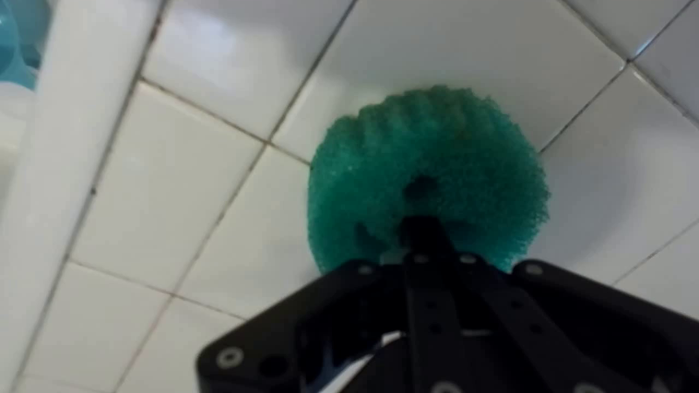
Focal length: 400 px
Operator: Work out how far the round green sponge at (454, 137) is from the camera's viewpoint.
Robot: 14.0 centimeters, roughly.
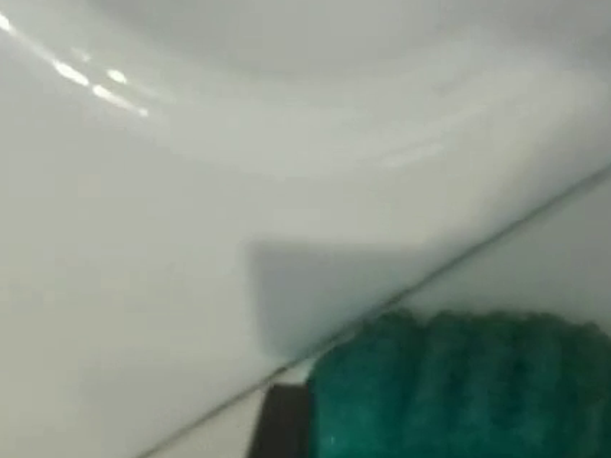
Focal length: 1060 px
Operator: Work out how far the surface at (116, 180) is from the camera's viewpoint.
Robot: 22.4 centimeters, roughly.
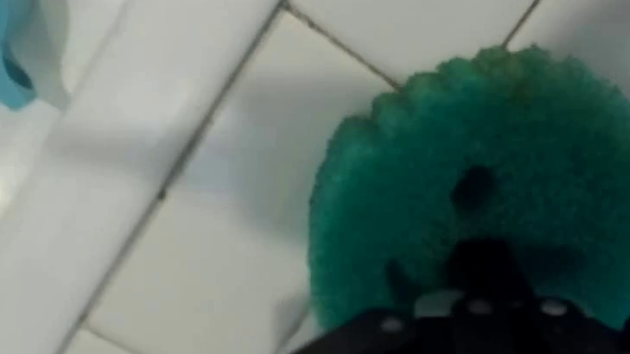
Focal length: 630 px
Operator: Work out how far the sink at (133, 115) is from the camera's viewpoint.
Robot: 17.9 centimeters, roughly.
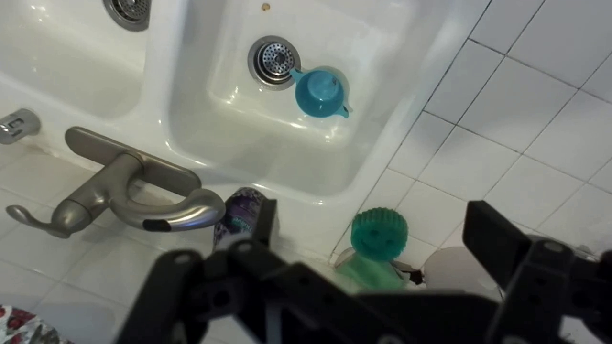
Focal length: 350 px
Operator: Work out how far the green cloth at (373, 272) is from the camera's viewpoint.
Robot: 66.8 centimeters, roughly.
